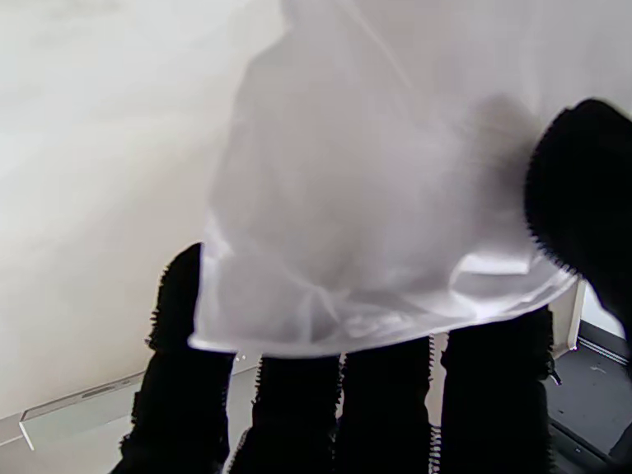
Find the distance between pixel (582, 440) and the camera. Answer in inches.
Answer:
I'd estimate 89.0 in.
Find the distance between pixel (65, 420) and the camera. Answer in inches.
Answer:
I'd estimate 26.1 in.
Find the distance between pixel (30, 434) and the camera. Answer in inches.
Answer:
I'd estimate 25.5 in.
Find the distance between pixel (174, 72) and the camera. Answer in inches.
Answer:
I'd estimate 23.4 in.
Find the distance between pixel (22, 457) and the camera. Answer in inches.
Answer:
I'd estimate 25.7 in.
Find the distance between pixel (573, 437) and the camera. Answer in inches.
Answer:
I'd estimate 91.1 in.
